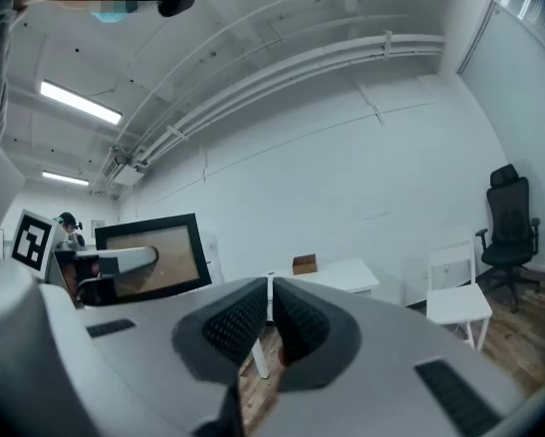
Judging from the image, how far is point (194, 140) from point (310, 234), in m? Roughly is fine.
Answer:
Close to 2.6 m.
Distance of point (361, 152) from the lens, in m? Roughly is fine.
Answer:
The camera is 1.4 m from point (361, 152).
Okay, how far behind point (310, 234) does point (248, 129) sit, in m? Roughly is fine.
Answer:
Point (248, 129) sits 0.4 m further back.
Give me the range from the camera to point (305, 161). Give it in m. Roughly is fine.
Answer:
I'd estimate 1.6 m.
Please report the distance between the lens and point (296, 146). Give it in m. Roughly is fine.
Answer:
Its depth is about 1.7 m.
